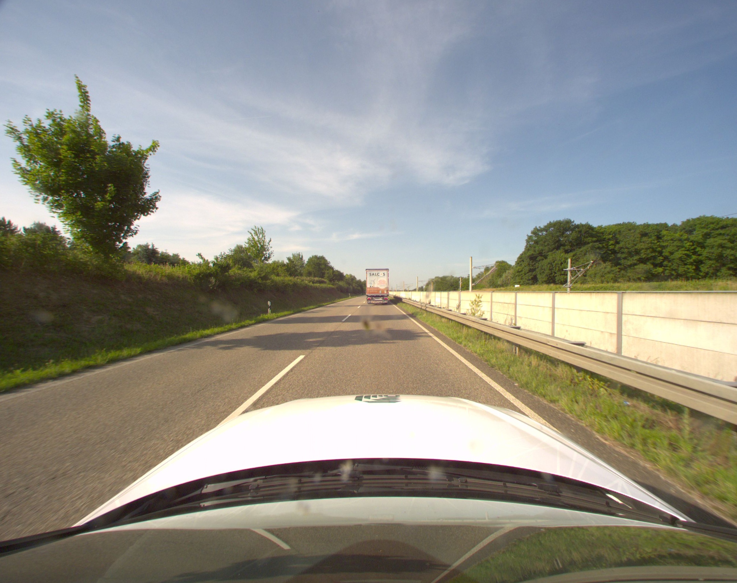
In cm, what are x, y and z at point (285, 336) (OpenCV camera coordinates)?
(-306, 160, 960)

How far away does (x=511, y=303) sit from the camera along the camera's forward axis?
80.0 feet

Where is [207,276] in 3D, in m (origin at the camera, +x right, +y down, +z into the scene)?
(-10.88, -0.85, 18.07)

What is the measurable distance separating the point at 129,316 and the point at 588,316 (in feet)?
72.1

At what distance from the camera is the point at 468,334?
8.69 metres

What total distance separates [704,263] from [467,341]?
380 ft

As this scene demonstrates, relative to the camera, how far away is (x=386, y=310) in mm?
21997

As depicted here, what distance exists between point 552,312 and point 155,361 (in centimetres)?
2108

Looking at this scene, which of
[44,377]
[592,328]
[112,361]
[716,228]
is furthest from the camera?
[716,228]

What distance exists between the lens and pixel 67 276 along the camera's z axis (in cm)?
1029

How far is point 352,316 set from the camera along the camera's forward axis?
667 inches

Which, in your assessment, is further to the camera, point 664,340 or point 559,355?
point 664,340

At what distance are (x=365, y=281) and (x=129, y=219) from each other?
20.6 metres

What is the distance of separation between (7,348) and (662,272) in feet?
376

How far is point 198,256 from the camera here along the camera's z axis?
59.6 ft

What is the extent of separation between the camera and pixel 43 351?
713 cm

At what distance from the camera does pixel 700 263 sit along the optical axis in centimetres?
7713

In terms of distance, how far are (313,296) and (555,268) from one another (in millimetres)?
67805

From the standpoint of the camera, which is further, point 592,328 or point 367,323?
point 592,328

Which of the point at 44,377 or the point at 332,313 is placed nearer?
the point at 44,377

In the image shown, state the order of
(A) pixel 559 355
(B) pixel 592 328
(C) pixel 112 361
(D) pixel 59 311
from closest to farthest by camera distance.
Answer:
(A) pixel 559 355, (C) pixel 112 361, (D) pixel 59 311, (B) pixel 592 328

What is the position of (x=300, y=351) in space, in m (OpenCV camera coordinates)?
(-1.86, 1.55, 7.05)

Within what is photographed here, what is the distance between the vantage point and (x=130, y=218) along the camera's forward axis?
12.2 m
